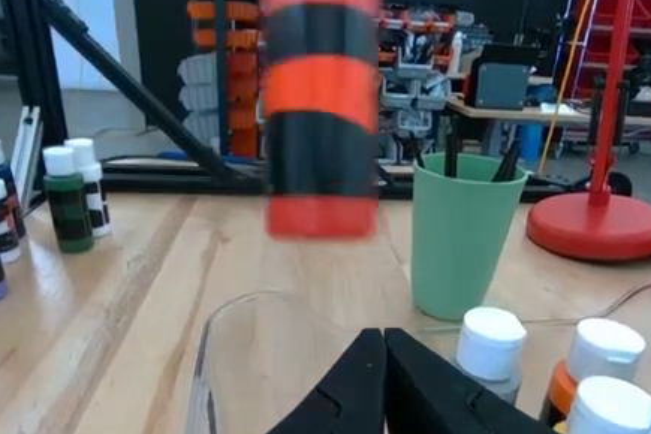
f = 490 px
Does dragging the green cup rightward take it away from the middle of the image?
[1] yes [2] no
1

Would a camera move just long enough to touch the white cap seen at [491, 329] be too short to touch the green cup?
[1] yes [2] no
1

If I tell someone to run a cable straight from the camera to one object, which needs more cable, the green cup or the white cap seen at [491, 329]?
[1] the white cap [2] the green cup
2

